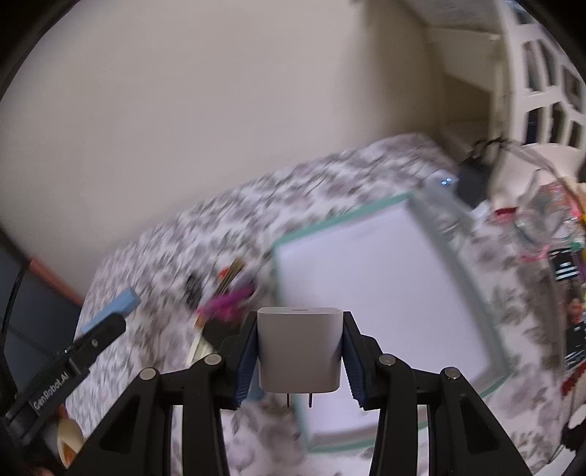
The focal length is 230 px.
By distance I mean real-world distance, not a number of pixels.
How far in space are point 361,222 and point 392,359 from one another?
0.282 meters

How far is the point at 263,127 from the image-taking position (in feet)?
1.459

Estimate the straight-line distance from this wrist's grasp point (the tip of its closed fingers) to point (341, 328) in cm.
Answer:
3.5

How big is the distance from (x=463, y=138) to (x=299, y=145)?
400mm

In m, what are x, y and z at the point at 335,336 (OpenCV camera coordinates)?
(0.018, 0.036, 0.099)

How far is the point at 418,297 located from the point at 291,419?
0.210 metres

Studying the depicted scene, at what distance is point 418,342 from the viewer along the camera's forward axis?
8.43 inches

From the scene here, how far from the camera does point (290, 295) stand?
30.9 cm

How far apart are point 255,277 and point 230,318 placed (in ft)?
0.256

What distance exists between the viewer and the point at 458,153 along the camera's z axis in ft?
1.258

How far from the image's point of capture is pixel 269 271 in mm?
350

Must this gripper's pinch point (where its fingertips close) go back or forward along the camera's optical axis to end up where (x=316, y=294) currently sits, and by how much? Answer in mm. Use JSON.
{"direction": "forward", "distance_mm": 167}

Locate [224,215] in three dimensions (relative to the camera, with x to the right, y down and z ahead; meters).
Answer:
(-0.164, -0.095, 0.483)

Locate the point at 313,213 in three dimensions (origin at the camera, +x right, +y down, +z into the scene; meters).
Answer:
(0.028, -0.078, 0.388)

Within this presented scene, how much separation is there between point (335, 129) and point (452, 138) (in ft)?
0.947

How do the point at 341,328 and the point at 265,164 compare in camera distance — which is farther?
the point at 265,164

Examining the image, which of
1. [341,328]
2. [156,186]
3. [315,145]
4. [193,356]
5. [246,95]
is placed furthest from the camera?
[156,186]

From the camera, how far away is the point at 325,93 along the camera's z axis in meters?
0.388

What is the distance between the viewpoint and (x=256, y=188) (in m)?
0.499

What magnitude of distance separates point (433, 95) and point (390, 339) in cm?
55.2

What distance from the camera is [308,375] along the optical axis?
97mm

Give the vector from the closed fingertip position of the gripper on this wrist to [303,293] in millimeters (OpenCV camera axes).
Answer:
(7, 11, 174)

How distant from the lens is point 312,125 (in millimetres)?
447

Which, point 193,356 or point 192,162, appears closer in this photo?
point 193,356

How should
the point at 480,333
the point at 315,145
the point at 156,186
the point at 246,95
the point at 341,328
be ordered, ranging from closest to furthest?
the point at 341,328, the point at 480,333, the point at 246,95, the point at 315,145, the point at 156,186

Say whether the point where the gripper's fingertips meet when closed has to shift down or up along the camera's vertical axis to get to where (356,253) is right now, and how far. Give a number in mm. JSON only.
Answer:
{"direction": "up", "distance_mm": 44}

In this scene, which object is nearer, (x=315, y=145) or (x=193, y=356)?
(x=193, y=356)
